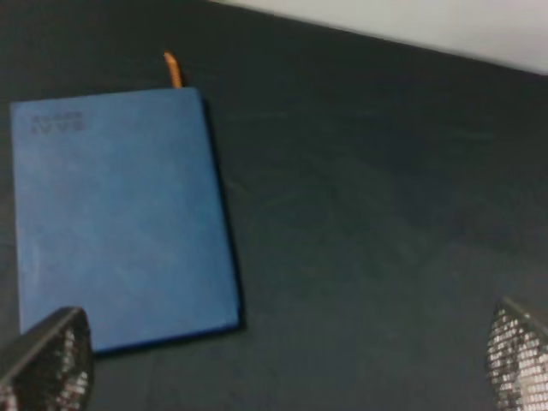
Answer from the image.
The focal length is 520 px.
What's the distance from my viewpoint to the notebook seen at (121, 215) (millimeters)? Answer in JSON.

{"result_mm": 417}

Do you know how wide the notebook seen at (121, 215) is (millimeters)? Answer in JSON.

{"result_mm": 161}

